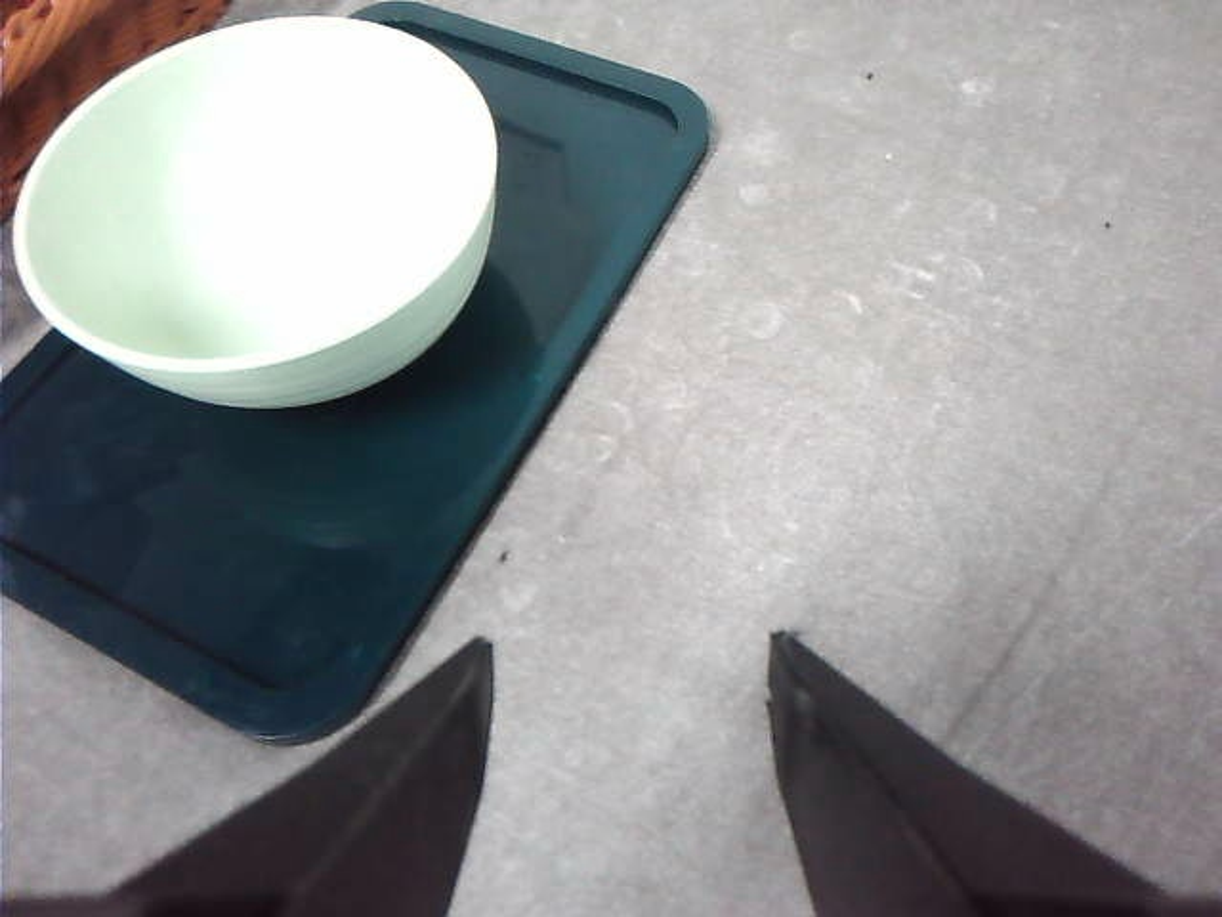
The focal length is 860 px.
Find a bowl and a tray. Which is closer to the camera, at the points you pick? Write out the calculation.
Bowl: at (252, 224), depth ≈ 29.3 cm
Tray: at (256, 558), depth ≈ 25.3 cm
Comparison: 25.3 < 29.3
Closer to the camera: tray
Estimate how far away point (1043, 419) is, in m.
0.27
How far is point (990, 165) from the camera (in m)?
0.32
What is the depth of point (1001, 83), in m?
0.34
